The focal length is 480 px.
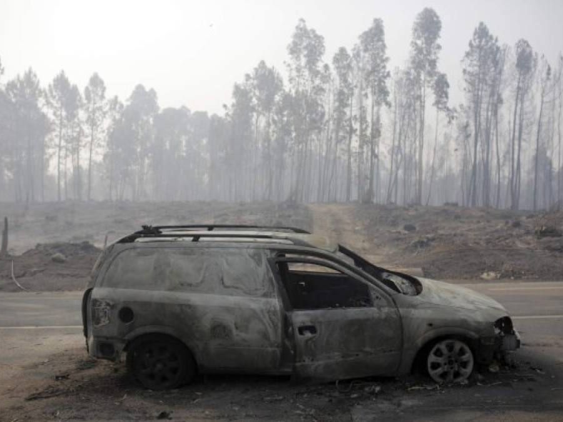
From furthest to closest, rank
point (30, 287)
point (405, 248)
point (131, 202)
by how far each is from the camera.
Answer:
point (131, 202) → point (405, 248) → point (30, 287)

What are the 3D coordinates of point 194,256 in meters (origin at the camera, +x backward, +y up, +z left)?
(-5.23, -0.49, 0.93)

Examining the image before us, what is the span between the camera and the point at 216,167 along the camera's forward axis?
69307 mm

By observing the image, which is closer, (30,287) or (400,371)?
(400,371)

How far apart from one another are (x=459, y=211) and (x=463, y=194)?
21.8 m

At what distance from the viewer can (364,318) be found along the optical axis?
4965 millimetres

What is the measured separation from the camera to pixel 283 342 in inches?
193

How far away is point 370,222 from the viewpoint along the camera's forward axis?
102 feet

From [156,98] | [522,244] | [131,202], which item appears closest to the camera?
[522,244]

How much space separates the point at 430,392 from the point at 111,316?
11.1 feet

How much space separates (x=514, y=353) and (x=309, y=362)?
293 cm

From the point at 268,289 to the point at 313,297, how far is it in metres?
0.93

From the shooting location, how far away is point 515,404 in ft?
15.0

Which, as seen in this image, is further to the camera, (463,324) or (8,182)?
(8,182)

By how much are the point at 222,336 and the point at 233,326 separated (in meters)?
0.16

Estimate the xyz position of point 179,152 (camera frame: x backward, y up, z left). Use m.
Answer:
(-73.30, 8.80, 15.38)

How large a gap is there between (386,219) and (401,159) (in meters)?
19.6

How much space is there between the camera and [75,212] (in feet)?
129

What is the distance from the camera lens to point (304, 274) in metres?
6.21

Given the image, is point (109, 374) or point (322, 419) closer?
point (322, 419)

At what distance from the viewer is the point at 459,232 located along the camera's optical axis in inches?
930

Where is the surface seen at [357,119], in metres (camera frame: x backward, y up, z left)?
(-45.13, 8.50, -7.08)

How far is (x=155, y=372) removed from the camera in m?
5.10
